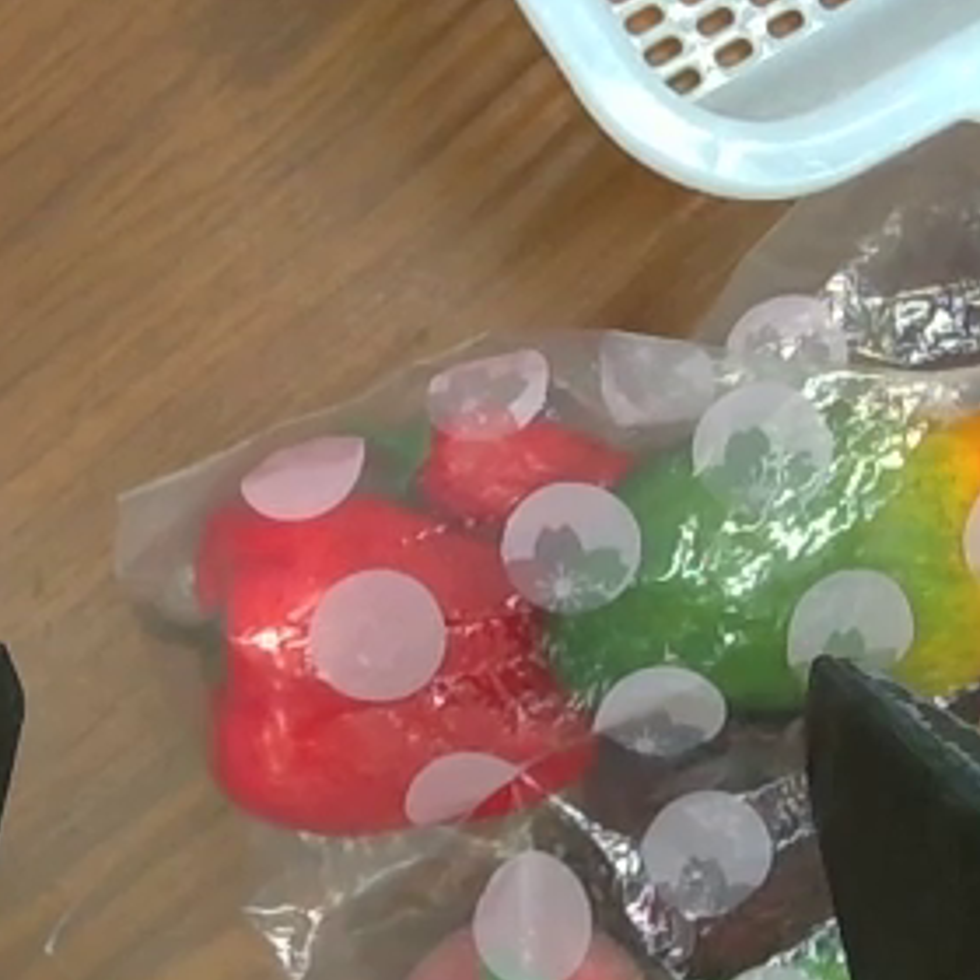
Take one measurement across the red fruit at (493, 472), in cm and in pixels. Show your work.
Actual size: about 4.0 cm
Edge pixels: (421, 481), (626, 458)
Size in the image = sqrt((626 - 421)^2 + (481 - 458)^2) = 206 px
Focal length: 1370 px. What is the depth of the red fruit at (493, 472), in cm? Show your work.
Depth = focal length * actual size / size in the image = 1370 * 4.0 / 206 = 26.6 cm
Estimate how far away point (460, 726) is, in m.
0.263
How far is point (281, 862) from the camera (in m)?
0.327
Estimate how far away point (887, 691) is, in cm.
12.7
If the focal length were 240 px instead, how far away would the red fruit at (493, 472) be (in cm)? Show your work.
Depth = focal length * actual size / size in the image = 240 * 4.0 / 206 = 4.7 cm
